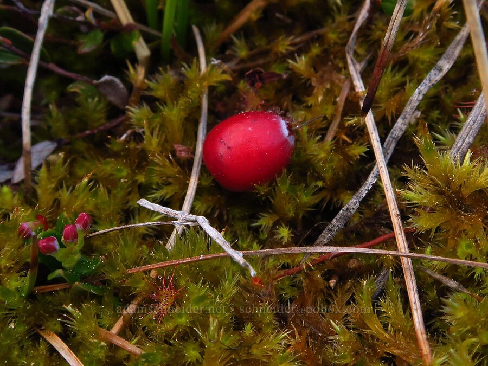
How far from the camera would you say the reddish stem at pixel (339,254) is (inches)?
3 inches
What's the camera depth reading for the glossy red berry at pixel (248,149) (inches)?
3 inches
At what distance from the camera does the pale dry stick at pixel (190,184) appear (inches)?
3 inches
How long would a straight line from the tiny red sundew plant at pixel (162,296) to the reddish stem at pixel (339,254) be (inches)?
1 inch
Quick sanity check: the tiny red sundew plant more than 4 inches out from the camera?
No
Please compute the straight-line distance between the cluster of pink buds at pixel (52,241) and the pale dry stick at pixel (190,184). Measure in inches.
1 inch
Distance of the cluster of pink buds from the lens (inches)?
3 inches
